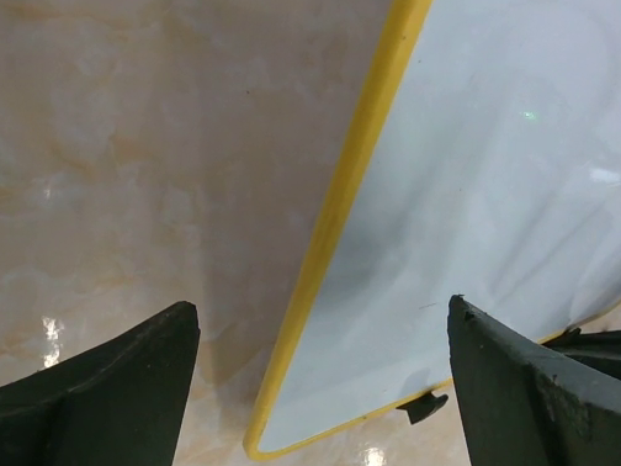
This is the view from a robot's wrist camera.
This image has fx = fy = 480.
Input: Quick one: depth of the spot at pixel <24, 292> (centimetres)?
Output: Approximately 19.3 centimetres
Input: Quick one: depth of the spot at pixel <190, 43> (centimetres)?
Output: Approximately 21.7 centimetres
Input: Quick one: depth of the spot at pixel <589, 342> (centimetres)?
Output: Approximately 35.8 centimetres
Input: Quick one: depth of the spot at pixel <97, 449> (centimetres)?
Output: Approximately 8.5 centimetres
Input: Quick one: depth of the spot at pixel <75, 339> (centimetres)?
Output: Approximately 20.6 centimetres
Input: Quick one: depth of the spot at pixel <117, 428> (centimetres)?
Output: Approximately 9.2 centimetres
